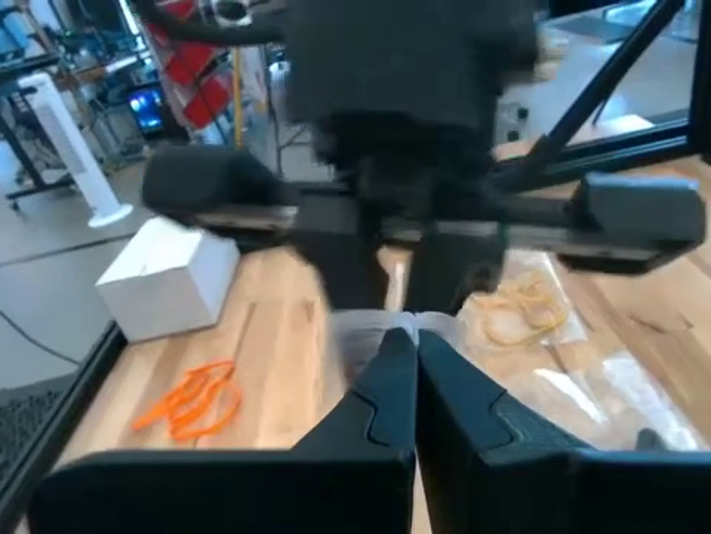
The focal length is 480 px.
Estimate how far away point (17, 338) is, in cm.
207.6
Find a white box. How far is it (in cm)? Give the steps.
Pixel: (165, 282)
Opposite edges: (109, 267), (222, 304)
Size in pixels = sqrt((222 - 109)**2 + (304 - 267)**2) = 119 px
Actual size ~ 12.3 cm
Distance = focal length * actual size / size in pixels = 480 * 12.3 / 119 = 49.6 cm
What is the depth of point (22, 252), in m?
2.934
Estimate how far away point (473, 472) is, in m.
0.063
